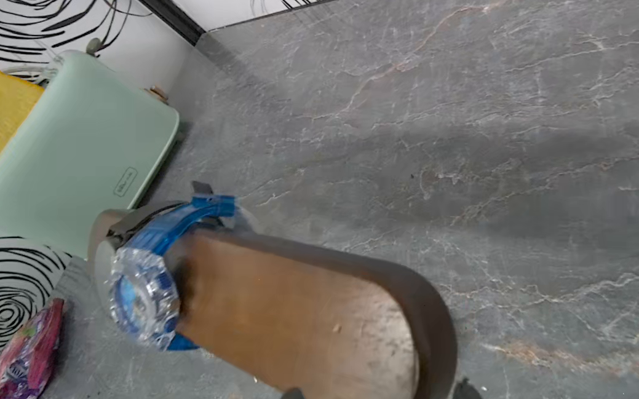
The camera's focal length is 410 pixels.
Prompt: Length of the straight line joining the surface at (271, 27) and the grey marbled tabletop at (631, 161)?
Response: 52.5cm

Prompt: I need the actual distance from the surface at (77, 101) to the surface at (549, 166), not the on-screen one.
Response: 53.8cm

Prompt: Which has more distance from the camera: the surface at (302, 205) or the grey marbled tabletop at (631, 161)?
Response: the surface at (302, 205)

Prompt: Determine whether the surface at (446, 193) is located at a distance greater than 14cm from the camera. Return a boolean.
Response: true

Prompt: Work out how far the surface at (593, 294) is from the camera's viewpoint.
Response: 21.4cm

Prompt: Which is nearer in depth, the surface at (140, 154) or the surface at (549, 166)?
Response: the surface at (549, 166)

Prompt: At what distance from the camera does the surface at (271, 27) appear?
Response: 62.4cm

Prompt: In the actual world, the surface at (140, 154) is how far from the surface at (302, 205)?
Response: 30.3cm

